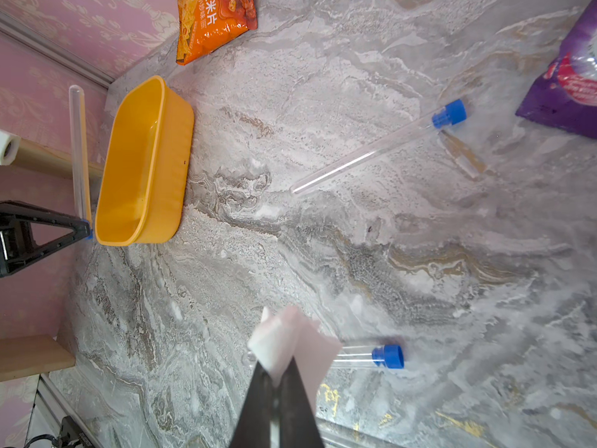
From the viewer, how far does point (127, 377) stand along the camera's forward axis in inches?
15.54

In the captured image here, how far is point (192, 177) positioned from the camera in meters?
0.392

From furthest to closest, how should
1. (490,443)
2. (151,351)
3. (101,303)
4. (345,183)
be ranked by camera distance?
(101,303), (151,351), (345,183), (490,443)

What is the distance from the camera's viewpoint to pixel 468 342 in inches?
7.62

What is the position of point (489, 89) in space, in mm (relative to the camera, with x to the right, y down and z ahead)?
(142, -95, 212)

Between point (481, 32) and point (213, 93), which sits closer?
point (481, 32)

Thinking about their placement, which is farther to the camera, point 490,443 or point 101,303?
point 101,303

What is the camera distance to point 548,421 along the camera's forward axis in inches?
6.67

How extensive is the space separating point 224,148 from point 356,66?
0.193 metres

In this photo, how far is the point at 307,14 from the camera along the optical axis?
1.059 ft

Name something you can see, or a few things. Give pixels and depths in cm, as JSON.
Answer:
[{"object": "folded white wipe", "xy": [288, 347], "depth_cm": 8.6}]

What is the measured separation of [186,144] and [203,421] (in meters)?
0.350

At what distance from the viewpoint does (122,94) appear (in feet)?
1.965

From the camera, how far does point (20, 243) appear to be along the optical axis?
0.793 feet

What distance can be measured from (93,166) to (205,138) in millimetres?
330

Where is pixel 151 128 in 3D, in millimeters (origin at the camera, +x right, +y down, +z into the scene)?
(-281, -170, 467)

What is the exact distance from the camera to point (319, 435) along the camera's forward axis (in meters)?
0.064

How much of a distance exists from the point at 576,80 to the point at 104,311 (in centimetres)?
66.0
